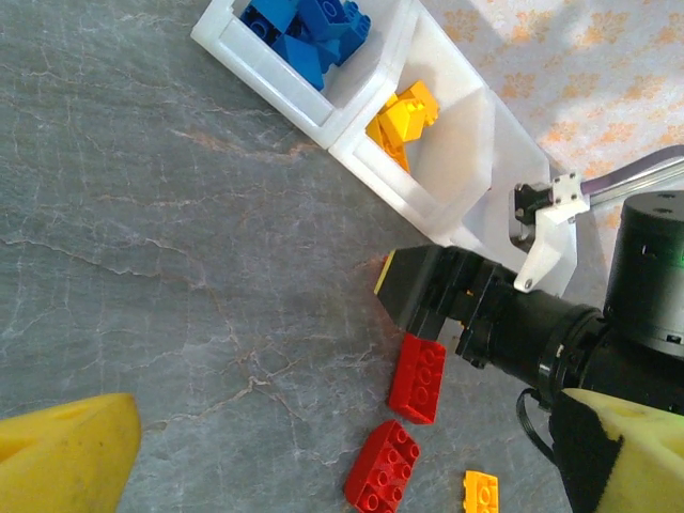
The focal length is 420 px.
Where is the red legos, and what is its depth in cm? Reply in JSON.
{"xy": [383, 466], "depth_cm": 27.5}
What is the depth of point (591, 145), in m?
0.740
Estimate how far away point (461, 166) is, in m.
0.379
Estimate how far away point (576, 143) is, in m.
0.739
